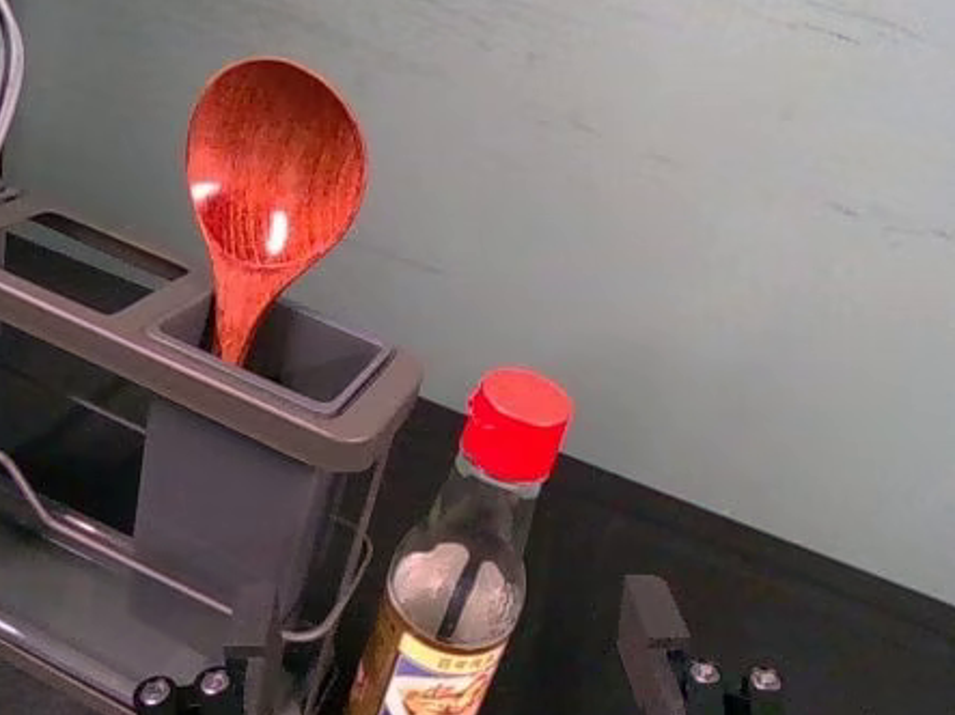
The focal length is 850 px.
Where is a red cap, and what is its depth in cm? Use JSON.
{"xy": [520, 410], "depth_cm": 25.8}
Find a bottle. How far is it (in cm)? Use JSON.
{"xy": [453, 584], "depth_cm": 28.0}
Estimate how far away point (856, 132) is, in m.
0.702
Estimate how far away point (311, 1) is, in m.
0.804
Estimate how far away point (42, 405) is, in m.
0.468
